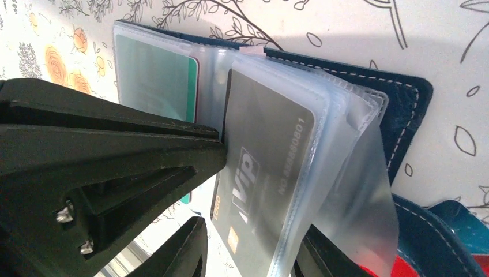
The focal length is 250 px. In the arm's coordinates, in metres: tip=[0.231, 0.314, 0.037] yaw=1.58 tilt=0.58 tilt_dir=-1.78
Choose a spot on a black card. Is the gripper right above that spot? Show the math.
Black card: pixel (269, 123)
Where the gripper would land: (258, 221)
Offset right in the picture ≈ 0.003 m
Offset up in the picture ≈ 0.040 m
Picture right, in the arm's axes = (cos(yaw), sin(yaw)) = (cos(1.58), sin(1.58)) = (-0.009, 1.000)
Picture up, in the arm's axes = (-sin(yaw), cos(yaw)) = (-1.000, -0.009)
Move = offset right * picture right + offset up * picture up = 0.003 * (-0.009, 1.000) + 0.040 * (-1.000, -0.009) = (-0.040, 0.003) m
Target = tip + move = (0.231, 0.314) + (-0.040, 0.003) = (0.191, 0.317) m
Length of the move = sqrt((-0.040)^2 + 0.003^2) = 0.040 m
Lined up (within 0.02 m)? 0.040 >= 0.02, so no
